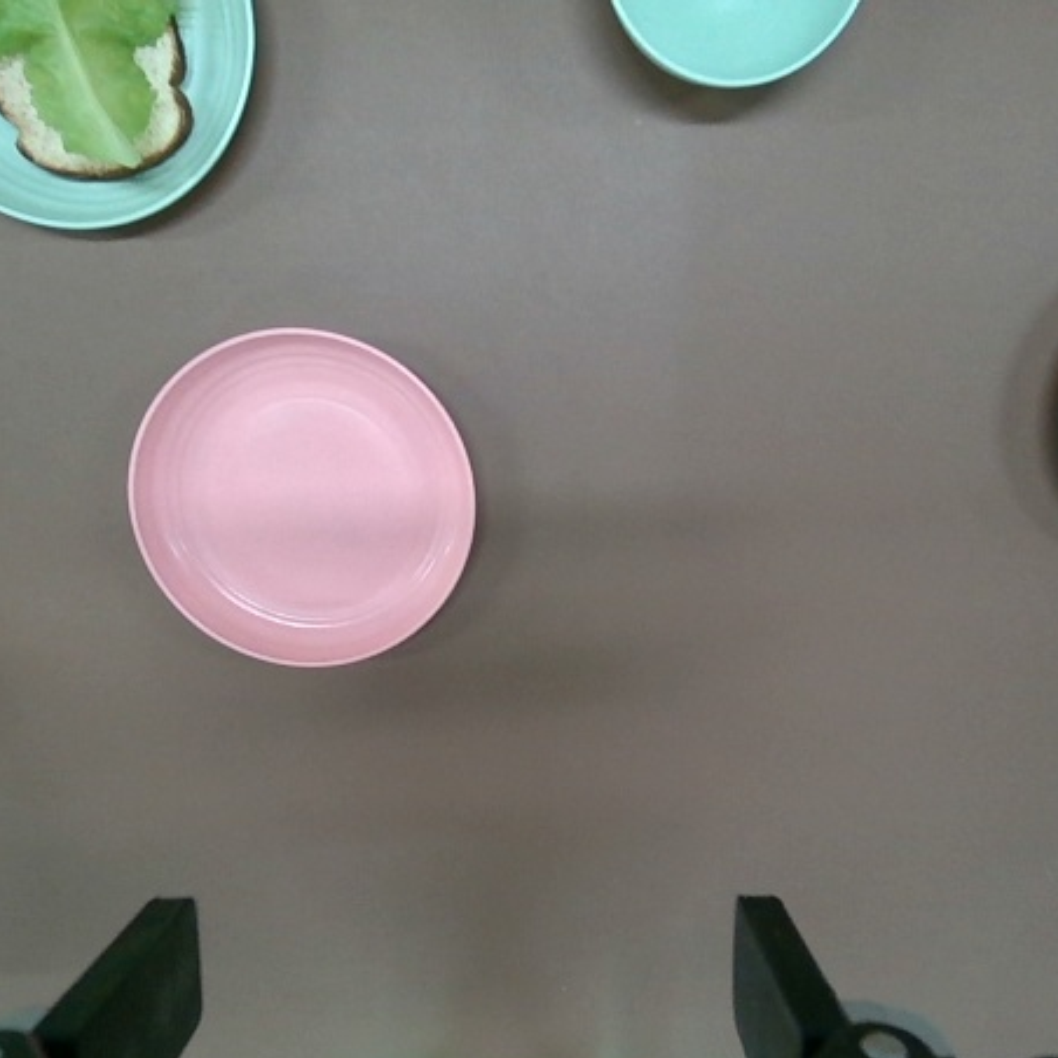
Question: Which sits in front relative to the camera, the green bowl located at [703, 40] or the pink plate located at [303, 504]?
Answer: green bowl

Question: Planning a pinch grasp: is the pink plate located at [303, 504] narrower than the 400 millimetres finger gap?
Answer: yep

